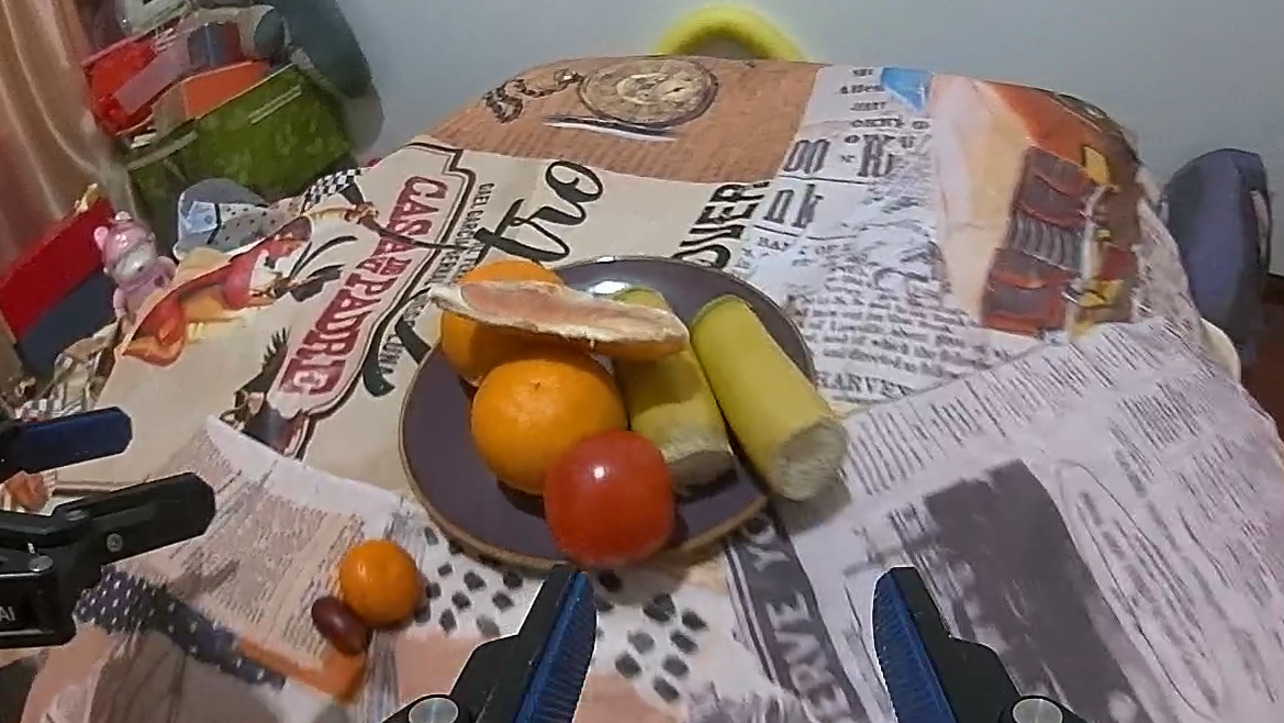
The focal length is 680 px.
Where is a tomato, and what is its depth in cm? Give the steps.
Pixel: (609, 497)
Edge pixels: (591, 436), (625, 566)
Size in the image = sqrt((625 - 591)^2 + (566 - 436)^2) = 134 px
Physical size ≈ 4.6 cm
Distance = focal length * physical size / size in the image = 680 * 4.6 / 134 = 23.3 cm
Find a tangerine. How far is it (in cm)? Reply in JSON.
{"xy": [380, 580], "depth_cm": 23.3}
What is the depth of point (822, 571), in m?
0.263
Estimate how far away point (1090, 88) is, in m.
1.128
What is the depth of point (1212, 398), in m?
0.308
